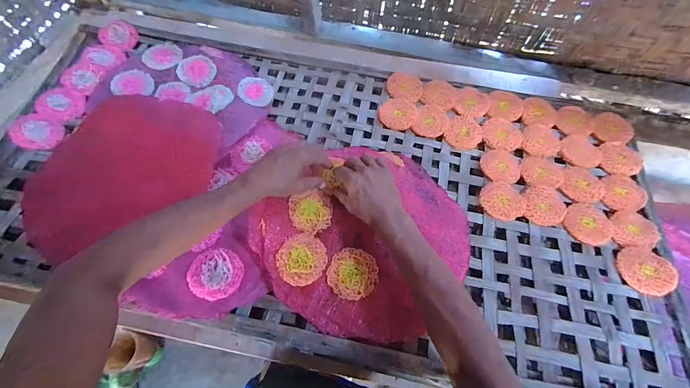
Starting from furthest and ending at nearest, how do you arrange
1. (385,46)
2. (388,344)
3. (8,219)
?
(385,46)
(8,219)
(388,344)

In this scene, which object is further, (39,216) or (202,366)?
(202,366)

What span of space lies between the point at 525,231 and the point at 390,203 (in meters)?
0.286

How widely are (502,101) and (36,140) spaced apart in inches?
36.37

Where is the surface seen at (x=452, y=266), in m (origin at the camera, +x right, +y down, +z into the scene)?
(0.175, 0.118, 0.512)

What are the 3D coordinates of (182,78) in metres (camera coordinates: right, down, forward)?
(-0.344, -0.245, 0.666)

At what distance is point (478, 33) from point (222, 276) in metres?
0.904

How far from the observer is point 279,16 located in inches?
37.73

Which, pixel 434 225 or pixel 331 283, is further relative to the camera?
pixel 434 225

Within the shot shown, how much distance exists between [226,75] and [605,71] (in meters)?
1.018

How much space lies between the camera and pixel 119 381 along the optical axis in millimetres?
1123

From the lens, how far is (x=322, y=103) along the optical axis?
0.676 meters

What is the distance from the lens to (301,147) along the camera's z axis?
0.475 metres

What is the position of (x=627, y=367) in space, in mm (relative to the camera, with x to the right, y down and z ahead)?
(413, 253, 459)

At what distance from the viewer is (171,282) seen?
472 mm

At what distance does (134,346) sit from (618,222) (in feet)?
4.692

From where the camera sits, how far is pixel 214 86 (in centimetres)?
65.9

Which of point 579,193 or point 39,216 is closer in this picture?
point 39,216

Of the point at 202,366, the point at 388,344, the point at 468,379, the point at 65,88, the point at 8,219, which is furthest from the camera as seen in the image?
the point at 202,366

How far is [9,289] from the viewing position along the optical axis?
49.7 centimetres

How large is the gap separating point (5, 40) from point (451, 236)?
4.062ft

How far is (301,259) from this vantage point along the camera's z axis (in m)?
0.492

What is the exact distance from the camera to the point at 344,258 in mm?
503
